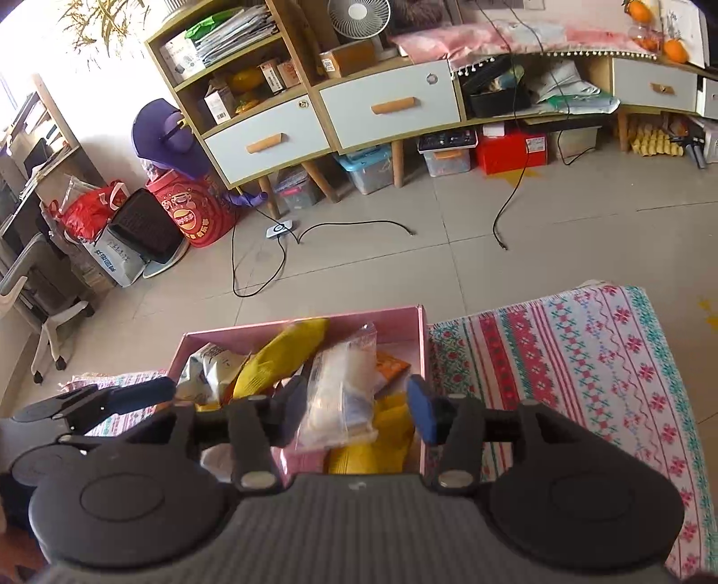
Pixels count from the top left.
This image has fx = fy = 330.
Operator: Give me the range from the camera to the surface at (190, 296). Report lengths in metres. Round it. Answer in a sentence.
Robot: The camera is separated from the surface at (190, 296) by 1.05 metres.
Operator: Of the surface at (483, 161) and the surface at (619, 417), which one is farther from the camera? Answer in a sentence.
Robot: Measured from the camera, the farther of the surface at (619, 417) and the surface at (483, 161) is the surface at (483, 161).
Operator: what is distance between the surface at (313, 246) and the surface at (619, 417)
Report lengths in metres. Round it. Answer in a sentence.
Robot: The estimated distance from the surface at (619, 417) to the surface at (313, 246) is 0.90 metres.
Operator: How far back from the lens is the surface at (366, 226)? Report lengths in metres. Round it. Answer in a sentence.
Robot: Seen from the camera, the surface at (366, 226) lies at a depth of 0.96 metres.
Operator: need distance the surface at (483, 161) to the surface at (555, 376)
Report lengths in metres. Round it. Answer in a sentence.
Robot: The distance from the surface at (483, 161) to the surface at (555, 376) is 0.89 metres.
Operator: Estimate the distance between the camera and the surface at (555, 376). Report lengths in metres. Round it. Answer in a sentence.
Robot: The range from the camera to the surface at (555, 376) is 0.22 metres.
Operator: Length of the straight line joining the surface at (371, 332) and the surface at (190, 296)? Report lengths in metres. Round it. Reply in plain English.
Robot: Straight-line distance, the surface at (371, 332) to the surface at (190, 296): 0.98 metres.
